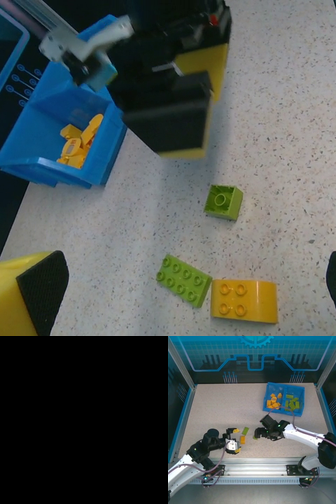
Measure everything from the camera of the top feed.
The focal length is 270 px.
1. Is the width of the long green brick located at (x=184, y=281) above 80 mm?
no
